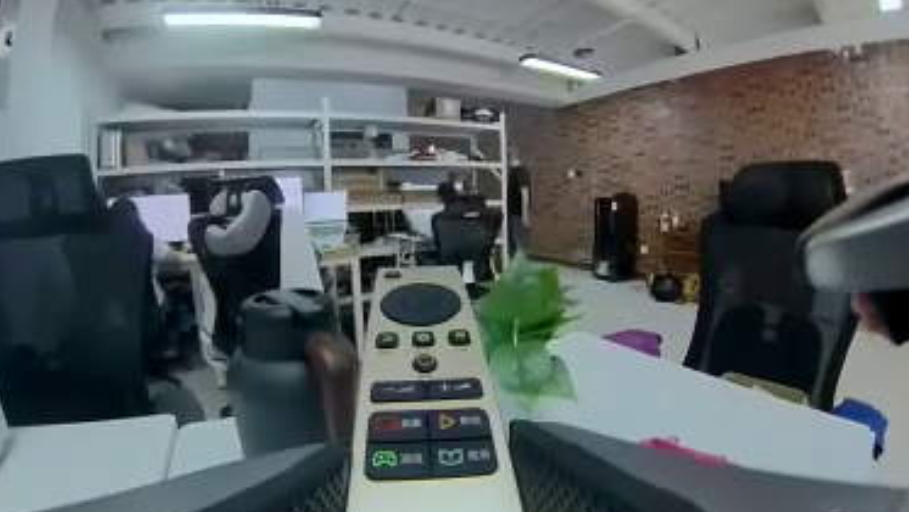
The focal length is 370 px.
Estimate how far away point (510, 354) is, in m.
0.369
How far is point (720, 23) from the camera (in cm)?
289.0
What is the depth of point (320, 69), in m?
3.528
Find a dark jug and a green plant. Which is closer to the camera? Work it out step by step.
Dark jug: at (283, 376), depth ≈ 30.2 cm
Green plant: at (527, 323), depth ≈ 39.8 cm
Depths: 30.2 < 39.8
Closer to the camera: dark jug
